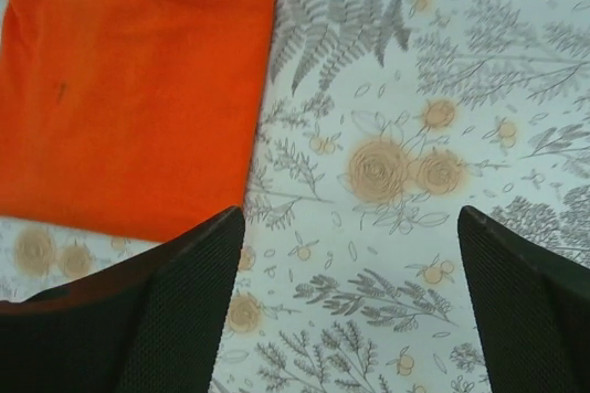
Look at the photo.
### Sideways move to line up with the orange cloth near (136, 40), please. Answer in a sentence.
Compared with the fingertips, the orange cloth near (136, 40) sits off to the side by 16.4 centimetres to the left.

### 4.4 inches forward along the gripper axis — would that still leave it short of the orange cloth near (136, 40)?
Yes.

